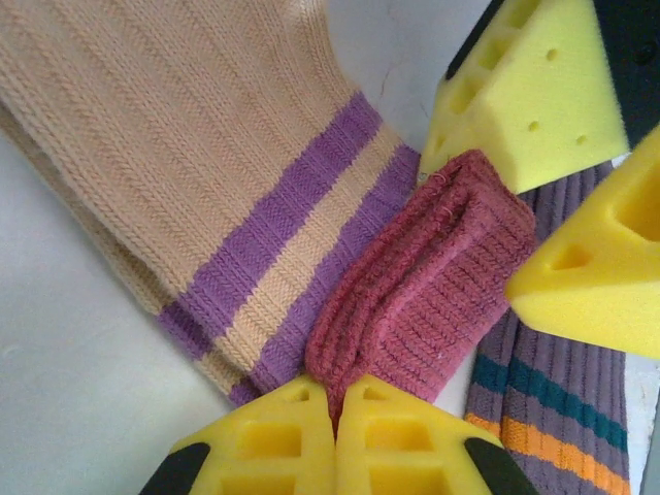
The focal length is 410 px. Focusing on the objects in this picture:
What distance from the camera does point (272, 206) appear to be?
94 mm

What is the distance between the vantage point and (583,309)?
0.066m

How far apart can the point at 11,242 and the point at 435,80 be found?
0.137 m

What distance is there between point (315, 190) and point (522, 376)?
9.8 cm

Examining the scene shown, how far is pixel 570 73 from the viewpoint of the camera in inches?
3.92

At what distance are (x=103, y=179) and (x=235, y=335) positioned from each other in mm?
38

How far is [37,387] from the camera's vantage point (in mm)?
68

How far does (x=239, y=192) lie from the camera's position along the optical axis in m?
0.091

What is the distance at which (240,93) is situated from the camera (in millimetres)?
98

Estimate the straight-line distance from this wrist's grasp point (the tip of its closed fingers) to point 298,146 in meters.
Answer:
0.062

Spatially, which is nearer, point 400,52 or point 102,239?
point 102,239

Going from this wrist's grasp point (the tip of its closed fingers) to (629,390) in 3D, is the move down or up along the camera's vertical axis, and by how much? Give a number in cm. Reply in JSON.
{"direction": "down", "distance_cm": 3.8}

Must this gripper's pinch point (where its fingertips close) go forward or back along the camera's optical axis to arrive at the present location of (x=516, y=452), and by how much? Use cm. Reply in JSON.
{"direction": "forward", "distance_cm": 3.3}

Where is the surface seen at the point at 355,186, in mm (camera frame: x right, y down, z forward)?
(7, -16, 108)

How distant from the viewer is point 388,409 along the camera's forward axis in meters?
0.073

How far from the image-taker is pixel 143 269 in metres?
0.079

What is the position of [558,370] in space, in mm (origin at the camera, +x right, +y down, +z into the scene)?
(84, 46, 149)

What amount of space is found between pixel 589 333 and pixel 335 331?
0.157 ft

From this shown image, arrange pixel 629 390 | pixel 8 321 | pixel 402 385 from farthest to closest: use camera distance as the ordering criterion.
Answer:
pixel 629 390 > pixel 402 385 > pixel 8 321

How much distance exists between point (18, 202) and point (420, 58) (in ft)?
0.426

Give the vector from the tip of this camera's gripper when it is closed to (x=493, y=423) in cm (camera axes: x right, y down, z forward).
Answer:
(5.1, 2.2, 3.6)

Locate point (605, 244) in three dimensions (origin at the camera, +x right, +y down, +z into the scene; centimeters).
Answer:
(4.2, 0.0, 6.1)

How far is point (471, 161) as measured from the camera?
3.87 inches

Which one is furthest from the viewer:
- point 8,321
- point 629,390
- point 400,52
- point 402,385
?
point 629,390

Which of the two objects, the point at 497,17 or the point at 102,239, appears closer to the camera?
the point at 102,239

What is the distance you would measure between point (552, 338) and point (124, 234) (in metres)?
0.149

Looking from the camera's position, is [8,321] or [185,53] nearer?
[8,321]
